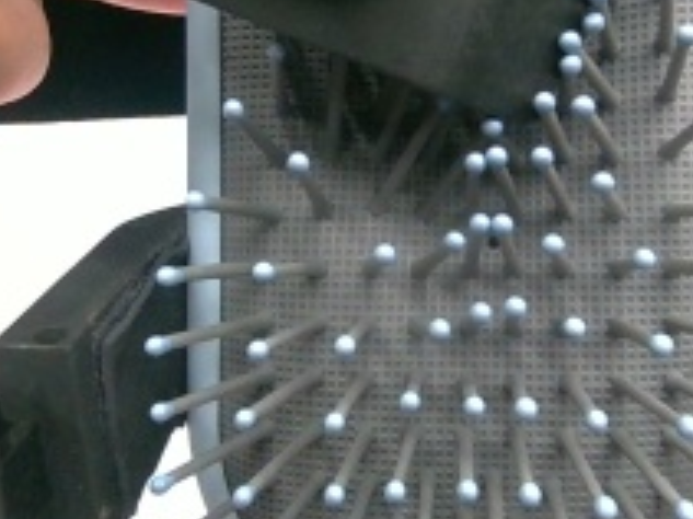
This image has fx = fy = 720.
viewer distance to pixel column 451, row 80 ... 6cm.
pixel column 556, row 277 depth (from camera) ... 8cm.
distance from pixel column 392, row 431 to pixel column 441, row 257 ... 2cm.
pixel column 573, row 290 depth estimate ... 8cm.
